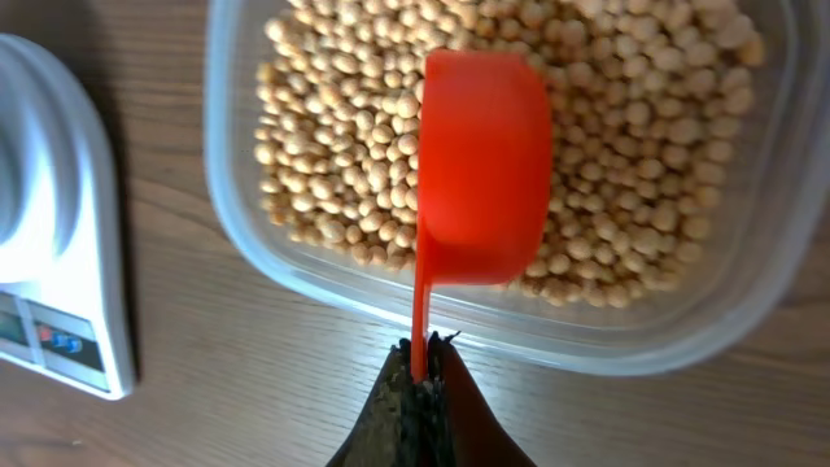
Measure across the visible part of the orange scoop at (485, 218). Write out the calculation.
Actual size ≈ 2.9 cm
Edge pixels: (419, 216), (543, 221)
Size in pixels = √((543 − 419)² + (221 − 216)²) = 124 px
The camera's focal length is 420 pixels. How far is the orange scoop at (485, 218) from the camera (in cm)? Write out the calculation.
Distance from the camera = focal length × actual size ÷ size in pixels = 420 × 2.9 ÷ 124 = 9.8 cm
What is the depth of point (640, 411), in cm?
17.7
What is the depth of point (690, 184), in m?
0.11
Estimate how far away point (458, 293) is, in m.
0.13
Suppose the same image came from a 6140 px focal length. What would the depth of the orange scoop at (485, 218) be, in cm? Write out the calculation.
Distance from the camera = focal length × actual size ÷ size in pixels = 6140 × 2.9 ÷ 124 = 143.6 cm
